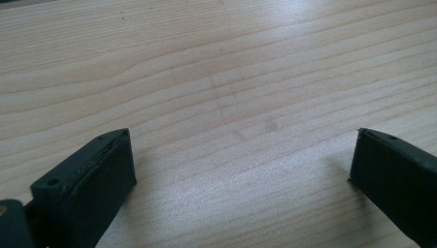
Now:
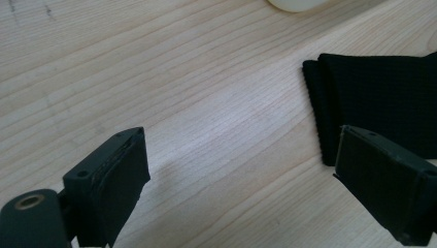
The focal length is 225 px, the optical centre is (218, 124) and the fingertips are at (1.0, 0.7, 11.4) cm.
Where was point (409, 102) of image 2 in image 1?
out of view
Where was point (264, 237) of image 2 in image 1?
out of view
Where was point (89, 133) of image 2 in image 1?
[258, 128]
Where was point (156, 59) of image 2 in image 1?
[336, 58]
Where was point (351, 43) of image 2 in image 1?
out of view
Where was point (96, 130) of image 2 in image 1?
[266, 126]
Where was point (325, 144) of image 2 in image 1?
out of view
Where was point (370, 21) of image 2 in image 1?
out of view
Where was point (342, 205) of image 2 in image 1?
out of view
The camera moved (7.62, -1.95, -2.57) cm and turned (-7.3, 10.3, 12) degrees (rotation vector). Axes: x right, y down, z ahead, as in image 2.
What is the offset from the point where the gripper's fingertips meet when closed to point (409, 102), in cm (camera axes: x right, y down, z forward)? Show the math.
Match in image 1: out of view, so can't triangulate
Depth by eye: about 15.7 cm
Right of the camera: about 13.5 cm
Down from the camera: about -1.5 cm
From the fingertips = (right, down, depth) - fingertips = (13.5, -1.5, 15.7) - (1.0, 0.7, 11.4) = (12.5, -2.2, 4.3) cm
Is that point where the fingertips would close? no
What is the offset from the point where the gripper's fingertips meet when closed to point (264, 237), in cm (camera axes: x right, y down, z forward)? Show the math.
Match in image 1: out of view, so can't triangulate
Depth by eye: about 12.3 cm
Right of the camera = (x - centre x) * depth / focal length = (264 - 218) * 12.3 / 225 = 2.5 cm
Down from the camera = (y - centre y) * depth / focal length = (237 - 124) * 12.3 / 225 = 6.2 cm
From the fingertips = (right, down, depth) - fingertips = (2.5, 6.2, 12.3) - (1.0, 0.7, 11.4) = (1.5, 5.5, 0.9) cm
Is that point where the fingertips would close? no
